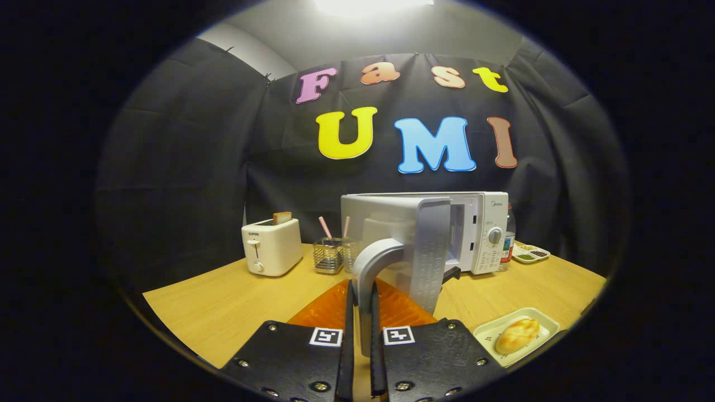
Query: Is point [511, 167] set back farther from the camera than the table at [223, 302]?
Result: yep
